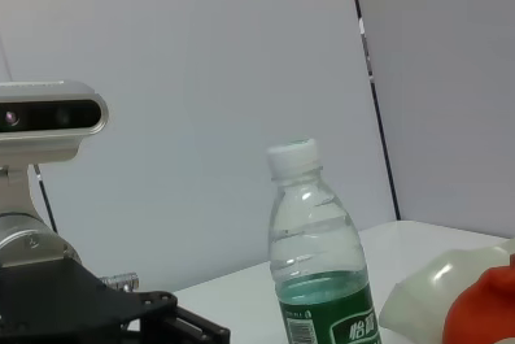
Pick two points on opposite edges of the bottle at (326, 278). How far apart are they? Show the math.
True size: about 5.7 cm
Opposite edges: (276, 289), (366, 271)
Apparent size = sqrt((366 - 276)^2 + (289 - 271)^2) = 92 px
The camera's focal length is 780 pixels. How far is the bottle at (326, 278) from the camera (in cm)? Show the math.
Depth = focal length * true size / apparent size = 780 * 5.7 / 92 = 48.3 cm
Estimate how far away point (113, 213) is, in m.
0.885
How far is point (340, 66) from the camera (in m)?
0.913
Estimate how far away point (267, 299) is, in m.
0.787
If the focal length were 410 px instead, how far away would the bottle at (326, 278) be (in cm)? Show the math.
Depth = focal length * true size / apparent size = 410 * 5.7 / 92 = 25.4 cm
